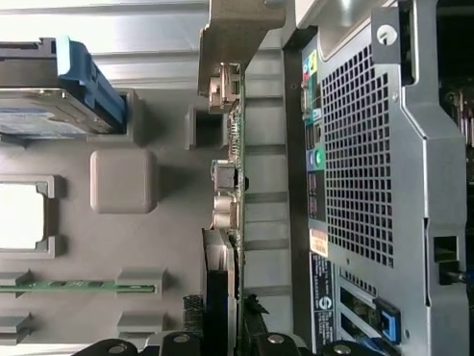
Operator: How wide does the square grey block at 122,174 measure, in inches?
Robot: about 1.2 in
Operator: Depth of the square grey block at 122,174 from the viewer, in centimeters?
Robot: about 17.0 cm
